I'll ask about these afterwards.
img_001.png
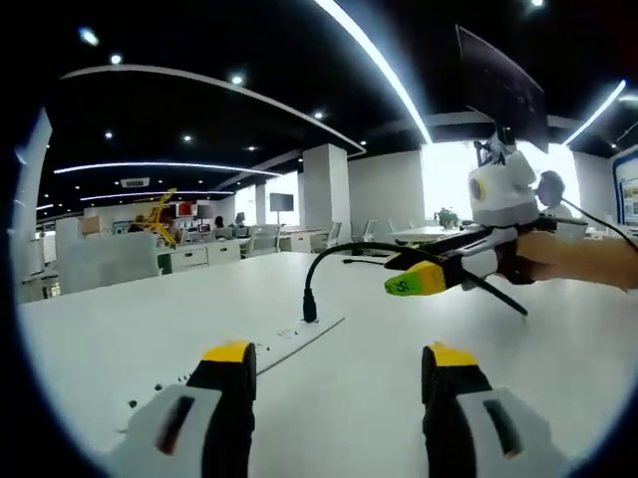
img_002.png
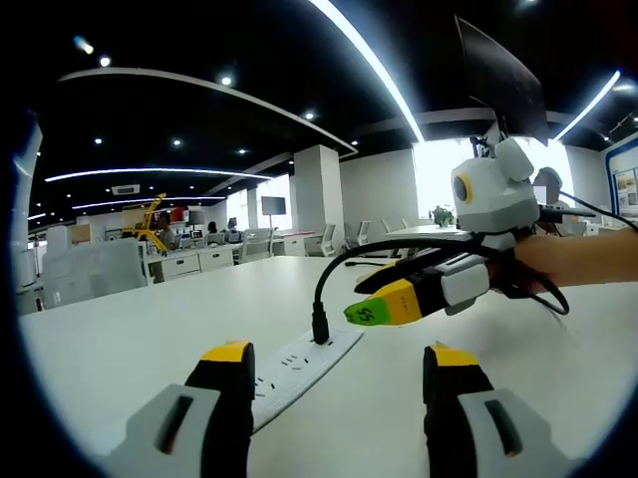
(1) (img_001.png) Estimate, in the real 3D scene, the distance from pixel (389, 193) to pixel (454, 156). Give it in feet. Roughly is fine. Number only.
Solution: 6
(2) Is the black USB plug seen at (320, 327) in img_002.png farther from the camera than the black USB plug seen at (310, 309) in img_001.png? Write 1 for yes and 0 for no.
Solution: 0
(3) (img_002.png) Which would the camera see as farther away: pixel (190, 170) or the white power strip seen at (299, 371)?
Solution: pixel (190, 170)
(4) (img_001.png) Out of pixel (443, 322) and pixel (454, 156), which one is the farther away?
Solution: pixel (454, 156)
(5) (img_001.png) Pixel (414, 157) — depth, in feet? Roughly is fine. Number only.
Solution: 15
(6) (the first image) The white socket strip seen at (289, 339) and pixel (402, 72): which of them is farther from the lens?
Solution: pixel (402, 72)
